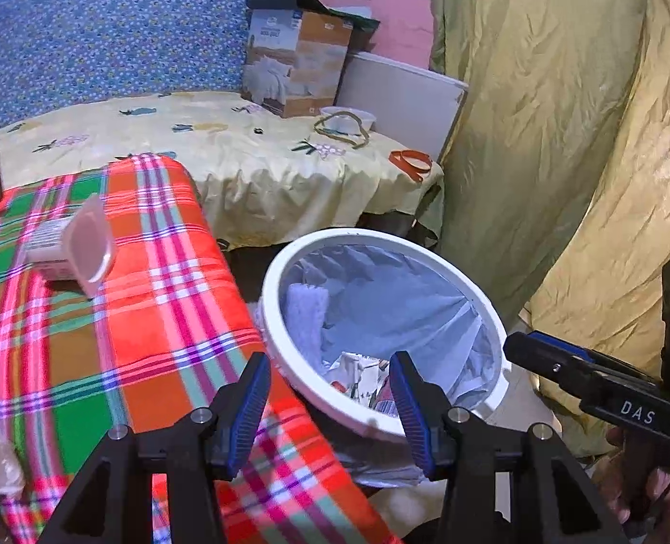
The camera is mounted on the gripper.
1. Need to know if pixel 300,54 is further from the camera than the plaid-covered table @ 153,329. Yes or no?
Yes.
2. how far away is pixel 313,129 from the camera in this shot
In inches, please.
Somewhere near 39.0 in.
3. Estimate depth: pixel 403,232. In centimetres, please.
Roughly 113.7 cm from the viewpoint.
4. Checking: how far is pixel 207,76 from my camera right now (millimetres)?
Pixel 207,76 sits about 1122 mm away.
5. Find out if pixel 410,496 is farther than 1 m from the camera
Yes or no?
No.
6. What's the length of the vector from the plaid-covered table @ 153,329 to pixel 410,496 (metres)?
My estimate is 0.673 m.
